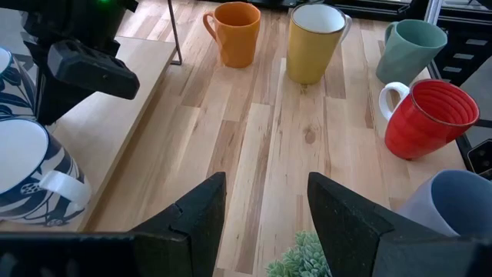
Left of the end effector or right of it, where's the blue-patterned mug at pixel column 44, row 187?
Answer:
left
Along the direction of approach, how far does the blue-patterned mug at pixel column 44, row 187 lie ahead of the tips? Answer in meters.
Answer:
0.090
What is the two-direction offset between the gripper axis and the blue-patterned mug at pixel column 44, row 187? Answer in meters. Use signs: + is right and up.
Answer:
-0.186, -0.056
